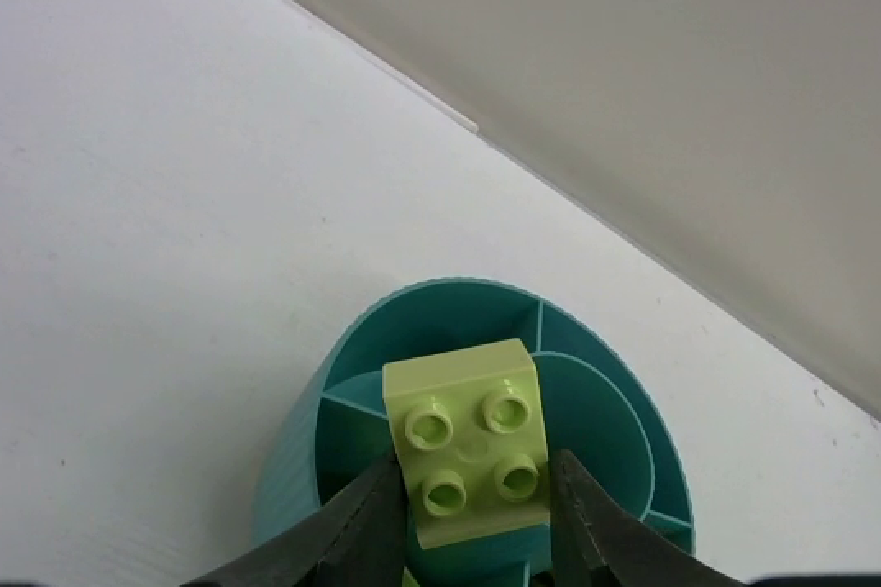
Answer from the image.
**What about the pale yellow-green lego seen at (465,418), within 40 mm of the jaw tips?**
yes

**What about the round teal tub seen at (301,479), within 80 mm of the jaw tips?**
yes

